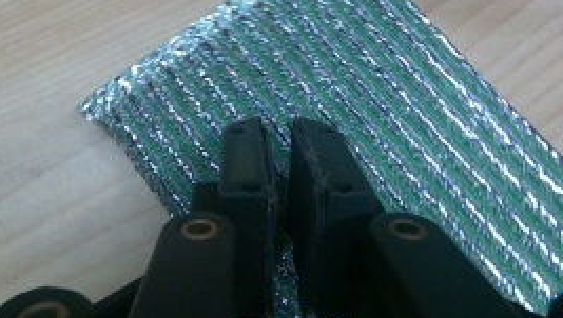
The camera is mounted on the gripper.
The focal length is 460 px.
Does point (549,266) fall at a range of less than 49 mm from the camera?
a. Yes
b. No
b. No
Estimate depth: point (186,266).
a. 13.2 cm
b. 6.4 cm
b. 6.4 cm
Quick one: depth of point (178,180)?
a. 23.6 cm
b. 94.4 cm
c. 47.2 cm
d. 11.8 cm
d. 11.8 cm
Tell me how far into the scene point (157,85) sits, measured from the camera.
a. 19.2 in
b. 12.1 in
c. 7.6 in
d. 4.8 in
d. 4.8 in
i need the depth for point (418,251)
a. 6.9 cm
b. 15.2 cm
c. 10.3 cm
a. 6.9 cm
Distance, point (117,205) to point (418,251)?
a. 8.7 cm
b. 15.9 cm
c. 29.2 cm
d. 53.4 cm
a. 8.7 cm
